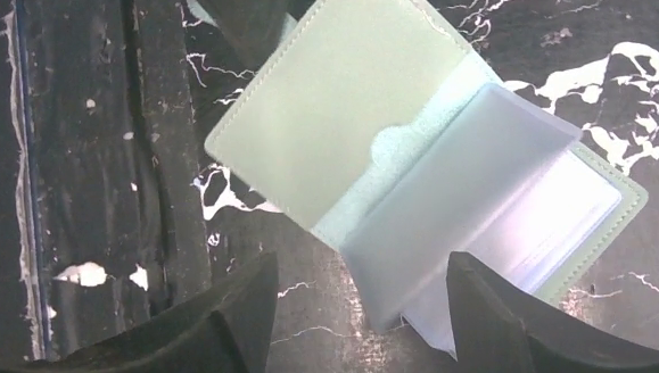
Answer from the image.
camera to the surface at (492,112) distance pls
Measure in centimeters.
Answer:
Around 18.9 cm.
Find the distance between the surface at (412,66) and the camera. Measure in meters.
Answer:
Estimated at 0.195 m.
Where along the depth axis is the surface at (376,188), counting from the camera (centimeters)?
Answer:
Around 21.4 cm.
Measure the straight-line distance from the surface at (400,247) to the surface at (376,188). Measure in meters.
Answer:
It comes to 0.036 m.
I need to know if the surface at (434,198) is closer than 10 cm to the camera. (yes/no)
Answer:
No
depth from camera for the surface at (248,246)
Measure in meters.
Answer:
The depth is 0.240 m.
